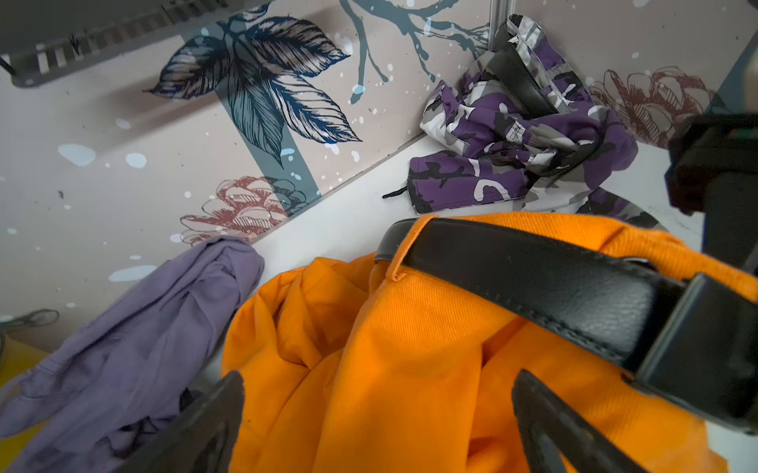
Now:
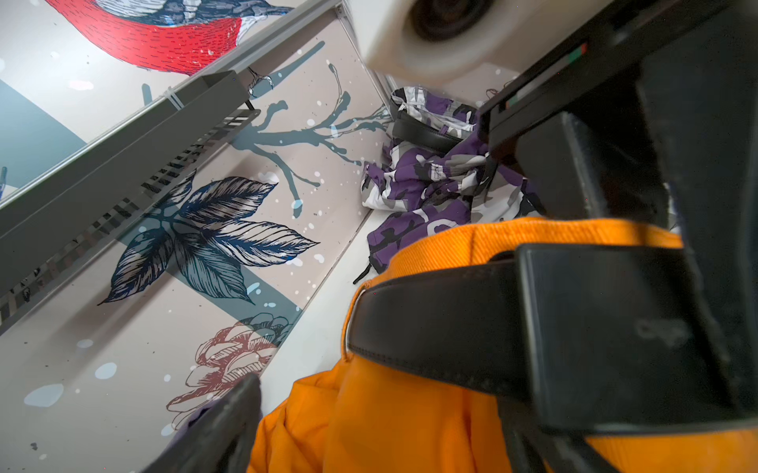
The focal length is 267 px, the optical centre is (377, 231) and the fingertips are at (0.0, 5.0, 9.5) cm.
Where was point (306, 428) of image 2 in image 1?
[318, 299]
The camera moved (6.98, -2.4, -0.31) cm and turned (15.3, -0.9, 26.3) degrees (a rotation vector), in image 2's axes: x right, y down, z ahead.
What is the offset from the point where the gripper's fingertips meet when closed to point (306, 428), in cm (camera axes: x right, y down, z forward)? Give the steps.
Same point in image 1: (318, 299)
Lens distortion: small
With the camera's turn undone = (318, 299) rotated by (-15.3, 0.9, -26.3) degrees = (373, 401)
Parallax in x = 373 - 306 = 67 px
Pixels from centre = 373 - 377 = -4 px
Depth = (focal length · move right - pixels from centre · move ahead) / parallax = (267 · 6.98 - (-4) · (-0.31)) / 67 = (1863.66 - 1.24) / 67 = 1862.42 / 67 = 27.8 cm
Right of the camera ≈ -7.3 cm
Down from the camera ≈ 19.3 cm
From the fingertips = (right, down, depth) - fingertips = (-7.3, 19.3, 27.8) - (0.0, 5.0, 9.5) = (-7.3, 14.3, 18.3) cm
If I closed now, would that point be between the fingertips? no
